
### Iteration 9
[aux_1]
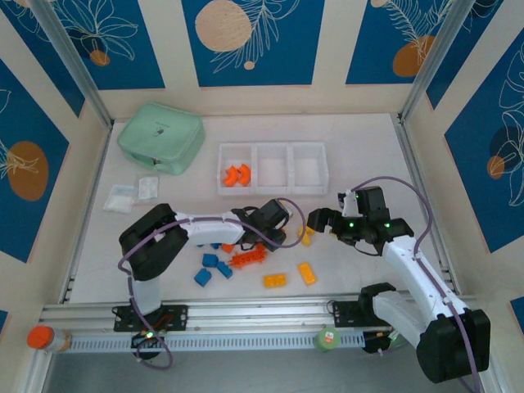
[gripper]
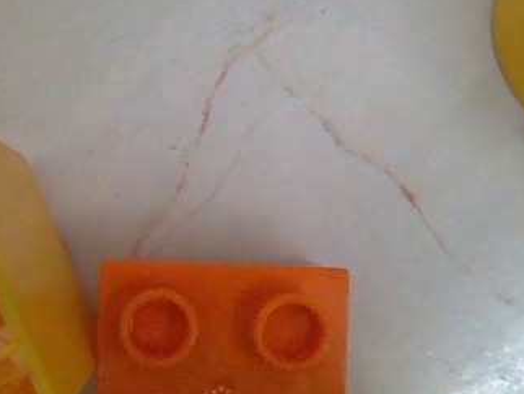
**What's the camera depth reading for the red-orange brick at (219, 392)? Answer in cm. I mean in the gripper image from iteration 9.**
around 7.7 cm

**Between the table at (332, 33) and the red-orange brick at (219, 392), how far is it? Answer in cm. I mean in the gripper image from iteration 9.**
around 5.9 cm


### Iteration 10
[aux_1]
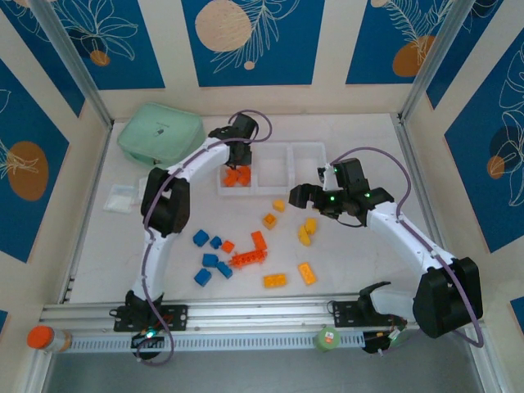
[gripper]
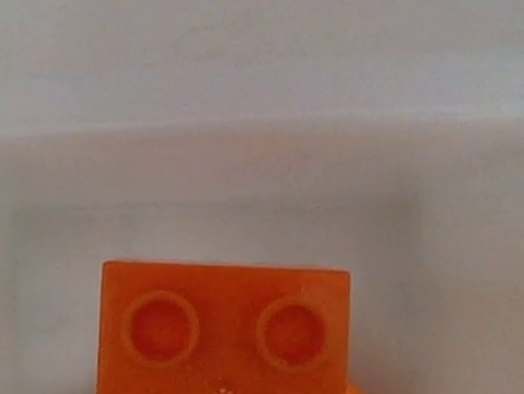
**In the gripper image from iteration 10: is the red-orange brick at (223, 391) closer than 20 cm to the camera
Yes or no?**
yes

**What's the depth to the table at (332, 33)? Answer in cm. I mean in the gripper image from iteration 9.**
around 10.4 cm

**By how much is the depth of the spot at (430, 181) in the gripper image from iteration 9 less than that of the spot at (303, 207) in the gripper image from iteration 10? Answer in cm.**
5.0 cm

